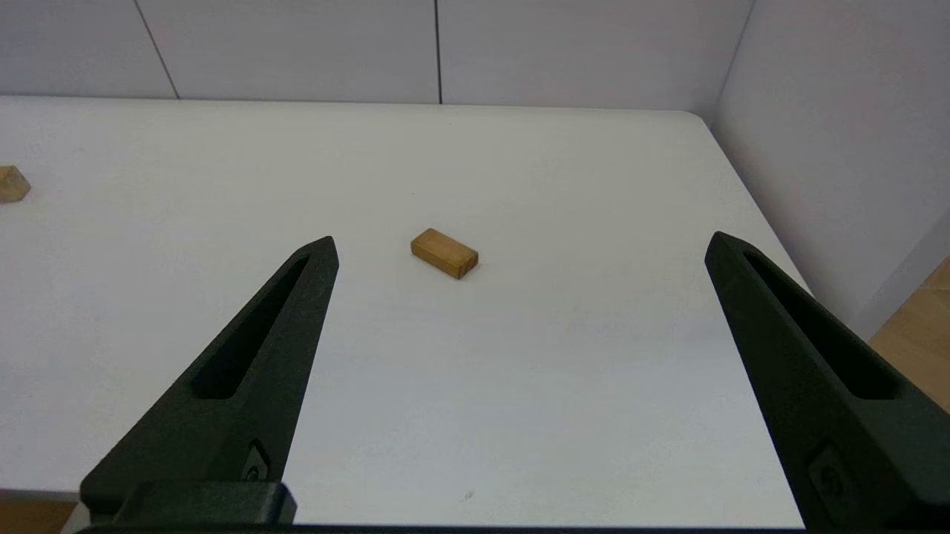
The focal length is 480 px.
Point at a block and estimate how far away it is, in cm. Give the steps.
Location: (436, 247)
Opposite edges: (416, 238), (472, 268)
Size in the image = sqrt((472 - 416)^2 + (268 - 238)^2) = 64 px
Physical size ≈ 6.0 cm
Distance = focal length * physical size / size in the image = 480 * 6.0 / 64 = 45.0 cm
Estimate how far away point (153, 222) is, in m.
0.49
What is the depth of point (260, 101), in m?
0.70
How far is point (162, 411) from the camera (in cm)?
7.3
